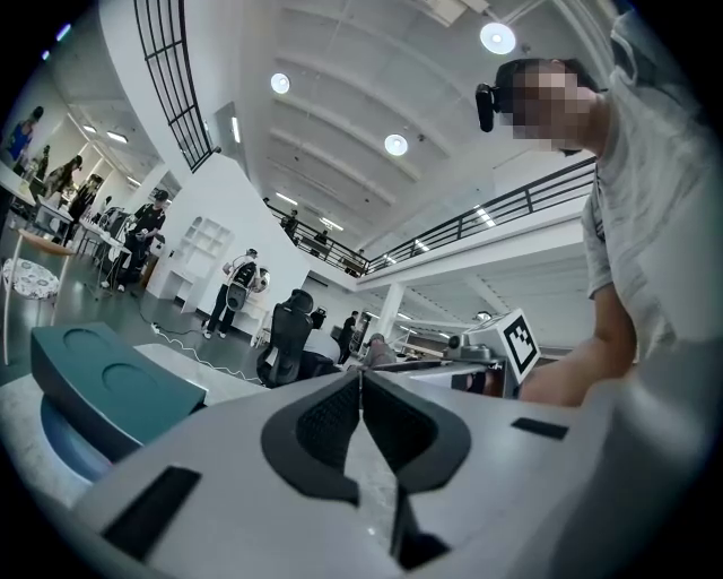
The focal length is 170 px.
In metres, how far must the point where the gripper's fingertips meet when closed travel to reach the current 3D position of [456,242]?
2.711

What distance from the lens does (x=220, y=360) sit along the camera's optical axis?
1.707 meters

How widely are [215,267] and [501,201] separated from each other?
5458 millimetres

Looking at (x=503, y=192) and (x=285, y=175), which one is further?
(x=285, y=175)

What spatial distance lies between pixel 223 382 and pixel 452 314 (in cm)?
555.9

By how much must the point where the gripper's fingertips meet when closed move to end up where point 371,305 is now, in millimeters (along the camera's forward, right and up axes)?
(6699, 418, -672)

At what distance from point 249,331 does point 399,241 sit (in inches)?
261.39

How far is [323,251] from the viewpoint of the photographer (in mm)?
5661

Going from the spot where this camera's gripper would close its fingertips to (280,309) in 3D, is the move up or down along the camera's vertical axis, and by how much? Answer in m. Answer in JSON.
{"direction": "down", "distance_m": 0.133}

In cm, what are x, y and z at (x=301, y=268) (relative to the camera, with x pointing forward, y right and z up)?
(379.4, -136.9, 44.7)

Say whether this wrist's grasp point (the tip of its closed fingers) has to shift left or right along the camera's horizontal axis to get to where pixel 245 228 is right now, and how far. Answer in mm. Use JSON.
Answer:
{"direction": "left", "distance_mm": 2504}

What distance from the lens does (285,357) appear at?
4.325 ft

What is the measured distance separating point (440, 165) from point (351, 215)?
433.0 centimetres

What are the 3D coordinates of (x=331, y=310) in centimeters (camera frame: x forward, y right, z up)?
(606.5, -104.5, -81.4)

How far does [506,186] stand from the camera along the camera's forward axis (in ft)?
6.990

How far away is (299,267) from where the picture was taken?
3.780 m

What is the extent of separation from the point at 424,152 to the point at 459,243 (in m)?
3.636

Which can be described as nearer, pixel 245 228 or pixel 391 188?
pixel 245 228

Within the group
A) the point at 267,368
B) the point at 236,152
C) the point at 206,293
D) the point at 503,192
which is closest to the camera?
the point at 267,368

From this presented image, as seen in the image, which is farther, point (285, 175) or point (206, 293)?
point (285, 175)

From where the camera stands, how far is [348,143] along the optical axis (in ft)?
14.342

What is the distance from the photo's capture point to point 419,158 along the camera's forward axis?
416.6 centimetres

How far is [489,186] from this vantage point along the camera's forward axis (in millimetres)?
3816

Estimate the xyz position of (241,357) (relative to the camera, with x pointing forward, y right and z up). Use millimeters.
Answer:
(2078, -1730, -1018)

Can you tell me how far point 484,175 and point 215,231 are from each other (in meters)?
5.759

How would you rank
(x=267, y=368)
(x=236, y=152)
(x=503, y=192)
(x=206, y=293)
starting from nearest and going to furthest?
(x=267, y=368)
(x=503, y=192)
(x=206, y=293)
(x=236, y=152)

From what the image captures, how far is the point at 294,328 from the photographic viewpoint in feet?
4.382
